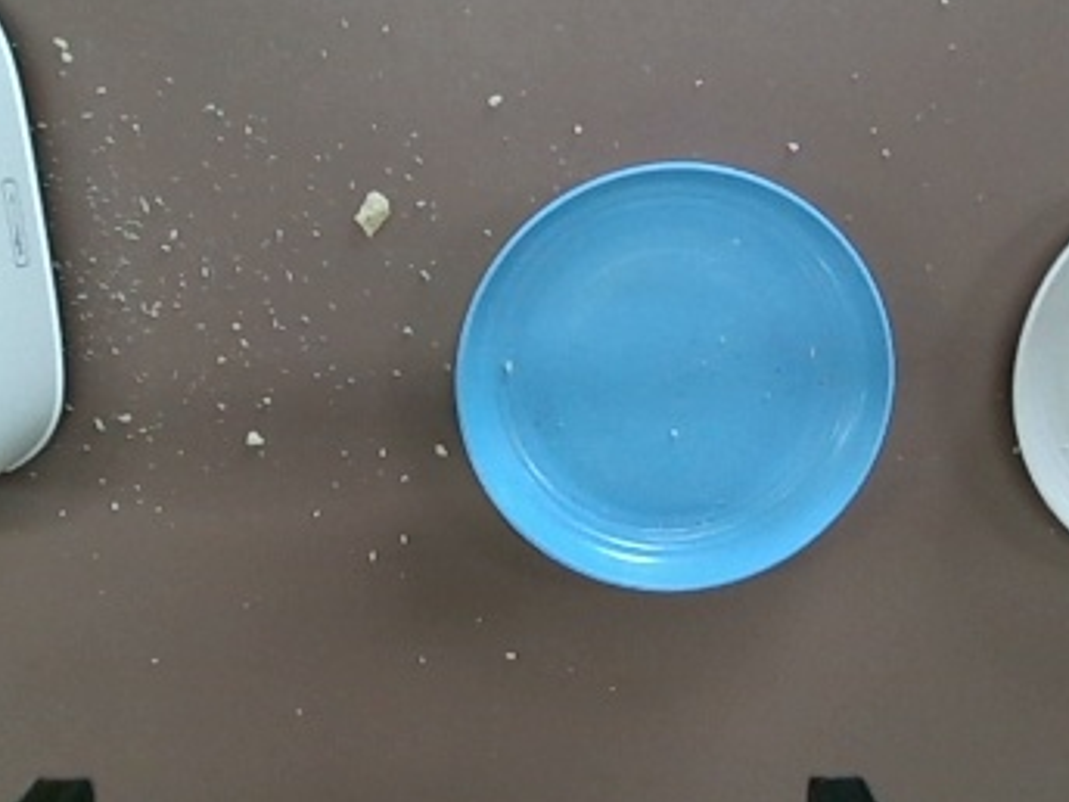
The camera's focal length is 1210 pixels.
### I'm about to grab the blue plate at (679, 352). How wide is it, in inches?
Best guess: 7.7 in.

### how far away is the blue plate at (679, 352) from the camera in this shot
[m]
Roughly 0.557 m.

